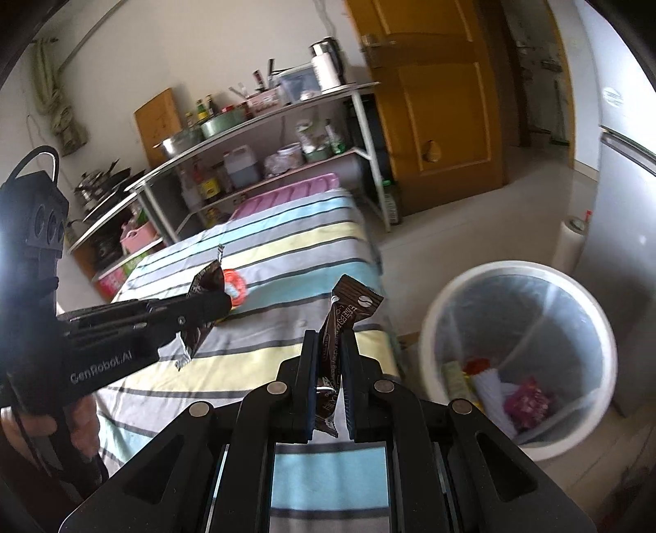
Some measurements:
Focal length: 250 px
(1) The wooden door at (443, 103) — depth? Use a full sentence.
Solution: Judging by eye, the wooden door at (443, 103) is 0.946 m from the camera.
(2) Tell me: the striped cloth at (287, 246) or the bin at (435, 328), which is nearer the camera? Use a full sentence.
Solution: Of the striped cloth at (287, 246) and the bin at (435, 328), nearest the camera position is the bin.
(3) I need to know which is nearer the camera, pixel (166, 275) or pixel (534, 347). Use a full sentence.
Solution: Comparing pixel (166, 275) and pixel (534, 347), the smaller distance from the camera belongs to pixel (534, 347).
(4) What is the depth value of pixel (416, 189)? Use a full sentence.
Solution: The camera sees pixel (416, 189) at a depth of 1.217 m.
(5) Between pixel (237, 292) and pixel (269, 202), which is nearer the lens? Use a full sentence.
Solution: Between pixel (237, 292) and pixel (269, 202), the nearer to the camera turns out to be pixel (237, 292).
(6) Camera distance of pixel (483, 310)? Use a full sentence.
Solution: The range from the camera to pixel (483, 310) is 0.303 m.
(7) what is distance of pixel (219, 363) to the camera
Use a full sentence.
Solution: The camera is separated from pixel (219, 363) by 0.236 m.
